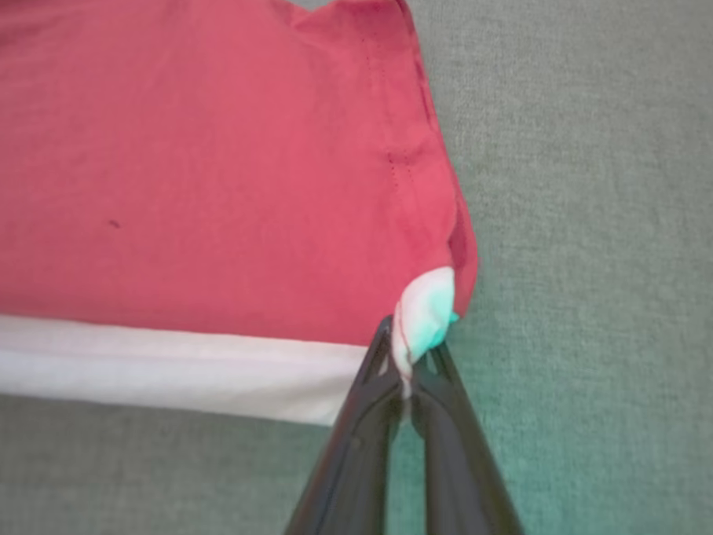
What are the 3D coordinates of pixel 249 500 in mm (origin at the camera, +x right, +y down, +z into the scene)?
(-30, 66, 108)

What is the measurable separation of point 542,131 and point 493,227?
0.145 feet

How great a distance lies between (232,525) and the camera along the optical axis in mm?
106

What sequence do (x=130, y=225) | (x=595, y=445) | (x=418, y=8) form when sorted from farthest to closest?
(x=418, y=8) > (x=130, y=225) > (x=595, y=445)

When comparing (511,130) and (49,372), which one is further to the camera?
(511,130)

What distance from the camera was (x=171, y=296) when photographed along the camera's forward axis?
122mm

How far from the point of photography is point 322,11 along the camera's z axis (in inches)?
5.94

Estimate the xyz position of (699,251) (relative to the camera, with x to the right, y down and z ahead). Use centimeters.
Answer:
(12.3, -0.7, 12.5)

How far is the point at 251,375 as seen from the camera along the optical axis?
0.376ft

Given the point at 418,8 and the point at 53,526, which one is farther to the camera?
the point at 418,8

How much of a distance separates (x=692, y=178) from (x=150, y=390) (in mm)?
200

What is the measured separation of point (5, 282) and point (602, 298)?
7.32 inches

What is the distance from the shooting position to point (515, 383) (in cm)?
11.4

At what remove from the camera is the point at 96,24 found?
0.15m

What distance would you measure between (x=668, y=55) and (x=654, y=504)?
0.575 feet

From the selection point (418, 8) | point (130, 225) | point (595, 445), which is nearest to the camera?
point (595, 445)

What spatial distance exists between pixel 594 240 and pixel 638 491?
82 mm

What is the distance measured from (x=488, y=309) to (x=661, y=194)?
0.08 meters

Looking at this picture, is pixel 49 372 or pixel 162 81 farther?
pixel 162 81

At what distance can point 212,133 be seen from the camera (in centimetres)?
13.7

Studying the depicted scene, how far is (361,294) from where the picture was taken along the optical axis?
0.385 ft

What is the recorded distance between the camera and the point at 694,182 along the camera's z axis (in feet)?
0.44

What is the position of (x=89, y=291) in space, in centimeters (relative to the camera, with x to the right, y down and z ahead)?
(-7.8, 0.7, 12.2)
